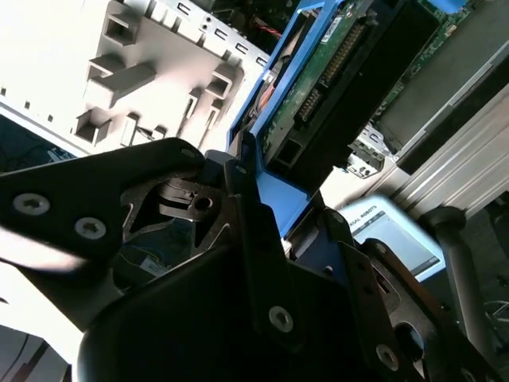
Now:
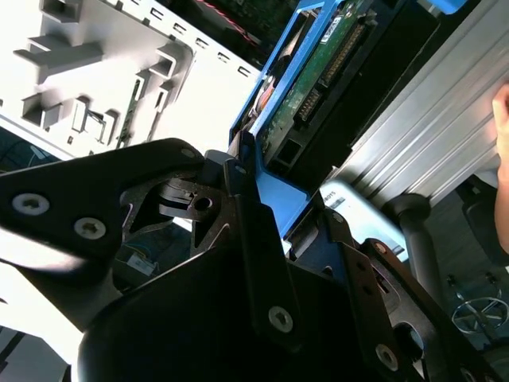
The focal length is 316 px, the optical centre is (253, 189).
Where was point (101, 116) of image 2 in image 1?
[150, 132]
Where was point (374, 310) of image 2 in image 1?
on the gripper
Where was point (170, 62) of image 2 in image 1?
[225, 83]
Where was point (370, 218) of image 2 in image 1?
[406, 229]
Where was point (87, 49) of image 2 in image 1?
[143, 71]
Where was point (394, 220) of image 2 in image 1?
[430, 231]
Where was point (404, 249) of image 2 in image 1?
[440, 260]
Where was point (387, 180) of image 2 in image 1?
[424, 194]
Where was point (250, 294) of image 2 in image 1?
on the gripper
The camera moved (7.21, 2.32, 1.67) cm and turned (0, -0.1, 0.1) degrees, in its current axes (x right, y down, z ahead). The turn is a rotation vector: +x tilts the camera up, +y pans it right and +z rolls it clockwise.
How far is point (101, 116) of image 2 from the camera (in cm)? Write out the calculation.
Match in image 1: (150, 132)
Lens distortion: small
Without the rotation = (150, 132) rotated by (0, 0.1, -0.1) degrees = (151, 132)
Shift in x = 151 − 101 = 50 px
Pixels from centre = 151 − 253 = -102 px
Depth = (focal length × move right − pixels from centre × move ahead) ÷ shift = (316 × 7.21 − (-102) × 1.67) ÷ 50 = (2278.36 − (-170.34)) ÷ 50 = 2448.7 ÷ 50 = 49.0 cm
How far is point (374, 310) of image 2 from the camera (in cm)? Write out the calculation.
Match in image 1: it moves with the camera, so can't triangulate
Estimated depth ≈ 8.4 cm
